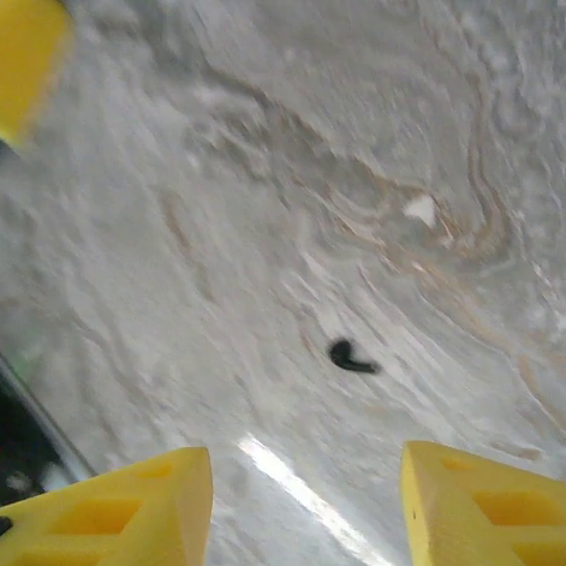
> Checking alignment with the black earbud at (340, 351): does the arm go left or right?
right
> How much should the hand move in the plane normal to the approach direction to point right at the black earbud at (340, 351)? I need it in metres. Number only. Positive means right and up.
(0.025, -0.090)
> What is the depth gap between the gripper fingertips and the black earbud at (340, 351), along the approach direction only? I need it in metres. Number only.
0.181
